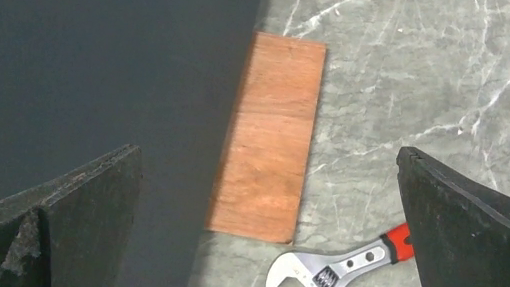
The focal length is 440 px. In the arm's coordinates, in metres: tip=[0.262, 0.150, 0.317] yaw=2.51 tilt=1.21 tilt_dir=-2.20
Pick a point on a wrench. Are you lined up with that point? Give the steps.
Wrench: at (337, 271)
Going straight down, the gripper lands at: (282, 217)
Gap right in the image ≈ 0.054 m
Gap up in the image ≈ -0.050 m
Image right, in the arm's axes = (cos(yaw), sin(yaw)) = (cos(2.51), sin(2.51)) = (-0.807, 0.590)
Image up, in the arm's axes = (-sin(yaw), cos(yaw)) = (-0.590, -0.807)
Move = gap right × image right + gap up × image up = 0.054 × (-0.807, 0.590) + (-0.050) × (-0.590, -0.807) = (-0.014, 0.072) m
New position = tip + move = (0.262, 0.150) + (-0.014, 0.072) = (0.248, 0.222) m
Distance to move = √((-0.014)² + 0.072²) = 0.073 m
Lined up (within 0.02 m)? 0.073 ≥ 0.02, so no
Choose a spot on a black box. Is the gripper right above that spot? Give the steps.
Black box: at (142, 61)
Going straight down, the gripper lands at: (282, 217)
Gap right in the image ≈ -0.102 m
Gap up in the image ≈ 0.102 m
Image right, in the arm's axes = (cos(yaw), sin(yaw)) = (cos(2.51), sin(2.51)) = (-0.807, 0.590)
Image up, in the arm's axes = (-sin(yaw), cos(yaw)) = (-0.590, -0.807)
Move = gap right × image right + gap up × image up = -0.102 × (-0.807, 0.590) + 0.102 × (-0.590, -0.807) = (0.022, -0.142) m
New position = tip + move = (0.262, 0.150) + (0.022, -0.142) = (0.284, 0.008) m
Distance to move = √(0.022² + (-0.142)²) = 0.144 m
Lined up (within 0.02 m)? 0.144 ≥ 0.02, so no
